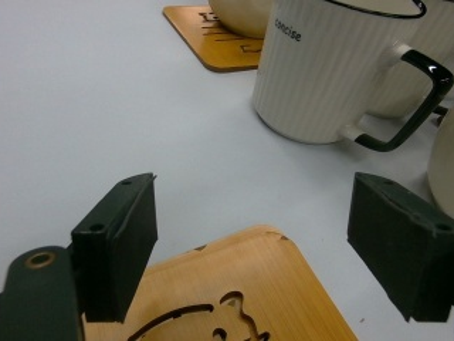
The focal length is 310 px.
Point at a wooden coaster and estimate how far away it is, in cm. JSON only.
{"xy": [227, 53], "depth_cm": 29.6}
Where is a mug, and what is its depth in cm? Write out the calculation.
Position in the image: (331, 43)
Edge pixels: (257, 76), (451, 76)
Size in the image = 451 - 257 = 194 px
Actual size ~ 11.6 cm
Depth = focal length * actual size / size in the image = 310 * 11.6 / 194 = 18.5 cm
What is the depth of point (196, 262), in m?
0.14
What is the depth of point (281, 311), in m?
0.13
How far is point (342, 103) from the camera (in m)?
0.20
